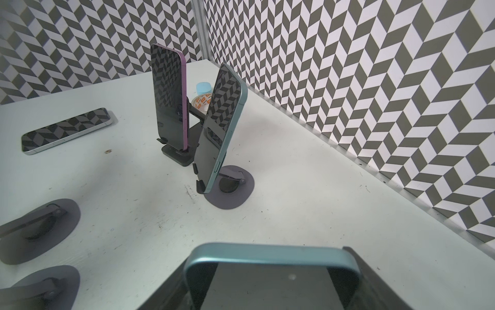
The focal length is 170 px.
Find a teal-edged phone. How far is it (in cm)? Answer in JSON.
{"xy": [229, 96], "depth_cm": 18.9}
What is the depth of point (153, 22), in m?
0.55
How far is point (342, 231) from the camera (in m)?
0.26
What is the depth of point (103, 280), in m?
0.21
